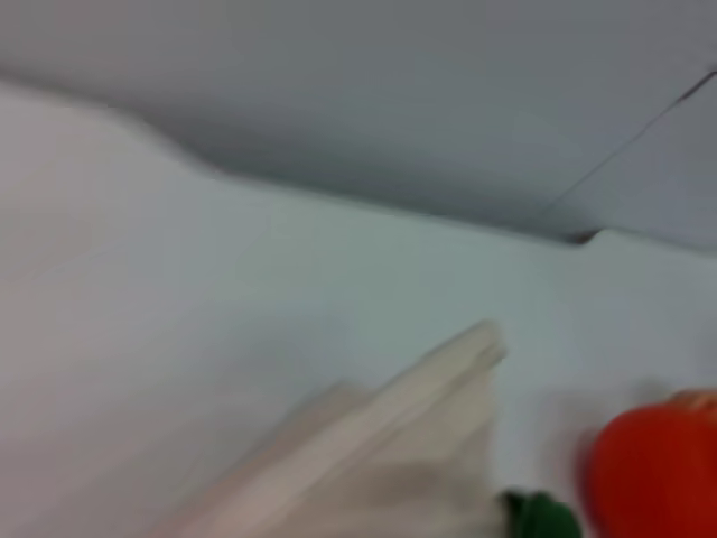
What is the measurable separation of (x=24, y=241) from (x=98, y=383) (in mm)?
71

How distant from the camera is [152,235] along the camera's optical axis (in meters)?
0.327

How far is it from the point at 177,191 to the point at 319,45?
0.105m

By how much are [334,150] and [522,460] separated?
21.0 centimetres

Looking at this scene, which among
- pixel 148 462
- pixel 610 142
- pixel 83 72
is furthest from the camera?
pixel 610 142

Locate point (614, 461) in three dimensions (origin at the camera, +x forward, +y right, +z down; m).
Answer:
(0.347, 0.133, 0.095)

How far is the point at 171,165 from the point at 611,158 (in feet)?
1.005

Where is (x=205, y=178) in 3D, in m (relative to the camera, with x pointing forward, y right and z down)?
(0.363, -0.077, -0.049)

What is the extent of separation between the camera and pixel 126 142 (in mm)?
351

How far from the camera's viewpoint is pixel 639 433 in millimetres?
347

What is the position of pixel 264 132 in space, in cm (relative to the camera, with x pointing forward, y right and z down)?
(39.9, -5.0, -8.1)

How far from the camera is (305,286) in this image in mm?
360

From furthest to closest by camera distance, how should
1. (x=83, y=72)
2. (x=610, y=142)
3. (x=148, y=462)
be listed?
(x=610, y=142)
(x=83, y=72)
(x=148, y=462)

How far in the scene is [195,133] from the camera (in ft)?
1.279

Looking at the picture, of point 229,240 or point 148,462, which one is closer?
point 148,462

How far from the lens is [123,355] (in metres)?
0.284

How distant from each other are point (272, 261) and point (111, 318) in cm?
9.4

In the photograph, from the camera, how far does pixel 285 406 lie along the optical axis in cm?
31.0

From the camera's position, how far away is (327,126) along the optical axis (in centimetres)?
40.2

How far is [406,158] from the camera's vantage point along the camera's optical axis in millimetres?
442

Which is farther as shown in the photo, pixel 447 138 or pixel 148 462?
pixel 447 138

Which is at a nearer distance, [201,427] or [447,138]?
[201,427]

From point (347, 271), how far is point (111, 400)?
15.5 centimetres
